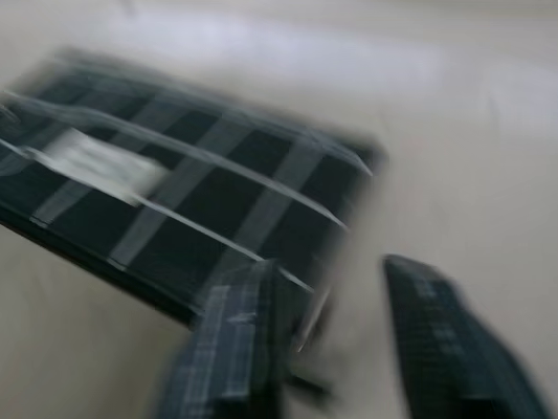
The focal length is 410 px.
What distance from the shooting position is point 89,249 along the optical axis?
0.149 meters

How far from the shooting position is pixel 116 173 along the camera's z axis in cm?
17.4

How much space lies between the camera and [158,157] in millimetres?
181

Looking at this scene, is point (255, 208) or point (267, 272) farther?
point (255, 208)

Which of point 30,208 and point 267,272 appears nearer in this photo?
point 267,272

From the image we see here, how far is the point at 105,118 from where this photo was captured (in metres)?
0.202

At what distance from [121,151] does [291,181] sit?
0.254 ft

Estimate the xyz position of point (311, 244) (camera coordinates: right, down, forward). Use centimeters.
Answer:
(1.1, 1.2, 13.8)

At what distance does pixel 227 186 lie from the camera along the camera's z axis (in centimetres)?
16.9

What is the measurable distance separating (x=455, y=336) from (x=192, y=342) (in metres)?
0.042

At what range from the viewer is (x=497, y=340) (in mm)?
66

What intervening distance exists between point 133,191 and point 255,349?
12.5 cm

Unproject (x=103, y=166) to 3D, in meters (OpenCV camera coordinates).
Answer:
(-0.075, -0.019, 0.178)

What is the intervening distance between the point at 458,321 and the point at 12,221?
0.163m

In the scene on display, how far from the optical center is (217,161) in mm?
179

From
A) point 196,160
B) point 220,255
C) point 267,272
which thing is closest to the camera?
point 267,272

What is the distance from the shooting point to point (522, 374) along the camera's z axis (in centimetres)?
6.1

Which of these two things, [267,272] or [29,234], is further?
[29,234]

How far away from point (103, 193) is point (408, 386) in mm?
139

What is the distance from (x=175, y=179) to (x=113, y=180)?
26 millimetres

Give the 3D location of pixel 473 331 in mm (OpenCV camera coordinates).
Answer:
(32, 20, 66)

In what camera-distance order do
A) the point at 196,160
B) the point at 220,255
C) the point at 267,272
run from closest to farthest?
the point at 267,272 → the point at 220,255 → the point at 196,160

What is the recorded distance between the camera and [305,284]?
0.125 meters
